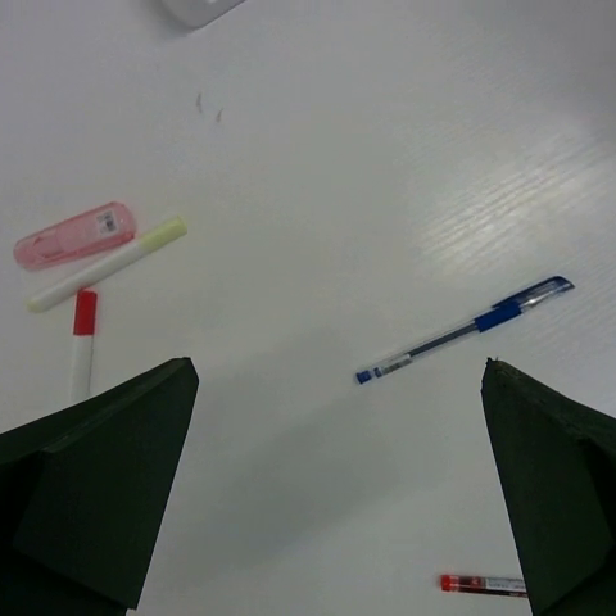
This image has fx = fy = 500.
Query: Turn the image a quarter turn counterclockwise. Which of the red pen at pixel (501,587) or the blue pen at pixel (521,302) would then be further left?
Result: The blue pen.
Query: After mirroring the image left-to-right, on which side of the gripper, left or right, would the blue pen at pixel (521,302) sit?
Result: Left.
